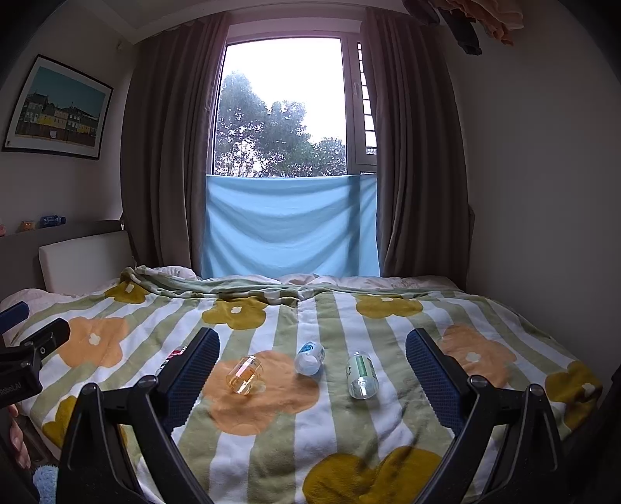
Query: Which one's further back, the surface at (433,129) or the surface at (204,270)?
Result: the surface at (204,270)
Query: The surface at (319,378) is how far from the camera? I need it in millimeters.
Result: 508 millimetres
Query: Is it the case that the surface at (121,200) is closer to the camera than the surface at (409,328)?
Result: nope
